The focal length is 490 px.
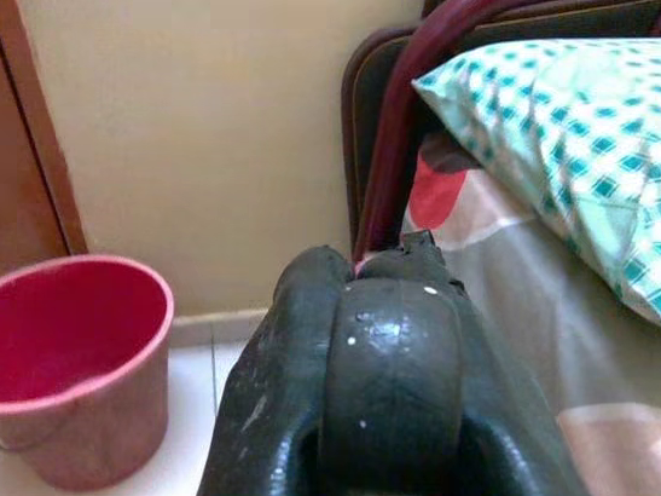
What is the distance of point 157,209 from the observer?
0.790 metres

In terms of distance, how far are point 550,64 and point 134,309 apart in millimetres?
679

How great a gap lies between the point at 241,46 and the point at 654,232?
541mm

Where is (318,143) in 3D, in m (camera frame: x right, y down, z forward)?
(-0.019, -0.165, 0.769)

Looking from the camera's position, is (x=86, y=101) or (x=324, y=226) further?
(x=324, y=226)

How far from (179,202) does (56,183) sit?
18.1cm

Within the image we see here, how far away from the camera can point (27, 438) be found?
638 mm

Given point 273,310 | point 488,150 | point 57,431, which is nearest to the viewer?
point 273,310

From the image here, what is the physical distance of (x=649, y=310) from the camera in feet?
1.019

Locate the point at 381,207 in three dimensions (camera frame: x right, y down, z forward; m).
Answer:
(0.075, -0.061, 0.731)

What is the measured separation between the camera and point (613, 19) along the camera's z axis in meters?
0.618

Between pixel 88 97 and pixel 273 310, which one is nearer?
pixel 273 310

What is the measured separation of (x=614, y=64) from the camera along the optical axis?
0.475m

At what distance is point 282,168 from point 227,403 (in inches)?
29.05

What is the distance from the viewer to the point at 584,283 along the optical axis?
15.80 inches

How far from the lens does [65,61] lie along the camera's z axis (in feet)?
2.080

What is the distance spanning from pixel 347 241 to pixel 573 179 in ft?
1.736

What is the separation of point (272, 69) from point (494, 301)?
1.432ft

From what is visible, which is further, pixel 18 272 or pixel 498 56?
pixel 18 272

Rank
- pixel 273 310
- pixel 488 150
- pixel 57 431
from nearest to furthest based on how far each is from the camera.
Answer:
1. pixel 273 310
2. pixel 488 150
3. pixel 57 431

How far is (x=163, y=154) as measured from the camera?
0.734 m

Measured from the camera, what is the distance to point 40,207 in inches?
29.77

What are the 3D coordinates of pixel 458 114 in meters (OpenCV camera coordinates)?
(0.143, -0.150, 0.547)
